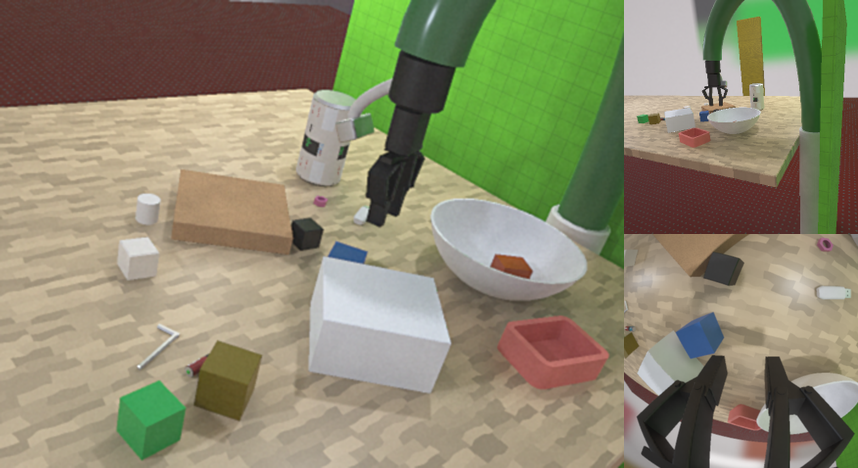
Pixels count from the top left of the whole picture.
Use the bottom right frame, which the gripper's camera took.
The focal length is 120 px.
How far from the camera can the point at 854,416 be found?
22.2cm

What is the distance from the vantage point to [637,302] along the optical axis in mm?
144

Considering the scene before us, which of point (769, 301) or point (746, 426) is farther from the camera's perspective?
point (746, 426)

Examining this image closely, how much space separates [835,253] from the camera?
6.6 centimetres

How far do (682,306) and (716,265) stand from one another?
0.082 meters

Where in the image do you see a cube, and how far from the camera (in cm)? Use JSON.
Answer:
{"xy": [701, 336], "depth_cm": 11.5}

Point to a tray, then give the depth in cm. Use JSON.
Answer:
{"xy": [745, 413], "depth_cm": 22.5}

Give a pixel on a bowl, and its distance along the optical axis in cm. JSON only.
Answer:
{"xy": [831, 393], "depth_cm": 17.2}

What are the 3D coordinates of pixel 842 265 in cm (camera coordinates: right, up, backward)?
(11.5, 10.4, -7.0)

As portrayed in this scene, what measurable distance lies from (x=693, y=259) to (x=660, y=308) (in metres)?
0.103

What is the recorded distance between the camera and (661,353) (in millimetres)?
131

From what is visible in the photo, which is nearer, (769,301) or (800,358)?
(769,301)

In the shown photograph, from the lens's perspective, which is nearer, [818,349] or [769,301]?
[769,301]

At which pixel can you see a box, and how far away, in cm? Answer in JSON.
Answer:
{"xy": [668, 365], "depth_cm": 13.4}

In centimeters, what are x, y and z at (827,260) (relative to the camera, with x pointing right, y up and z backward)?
(9.4, 10.5, -7.4)

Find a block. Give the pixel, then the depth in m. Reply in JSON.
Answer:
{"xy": [723, 269], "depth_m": 0.084}

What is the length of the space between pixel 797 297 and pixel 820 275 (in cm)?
4.1

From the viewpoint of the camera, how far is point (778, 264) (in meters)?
0.093

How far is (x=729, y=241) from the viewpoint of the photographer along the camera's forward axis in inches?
2.96

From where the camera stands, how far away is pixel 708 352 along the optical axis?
0.408 feet

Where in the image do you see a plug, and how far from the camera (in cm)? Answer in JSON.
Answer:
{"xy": [833, 292], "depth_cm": 8.6}

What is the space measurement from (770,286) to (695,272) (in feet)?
0.271

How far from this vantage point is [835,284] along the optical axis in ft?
0.286
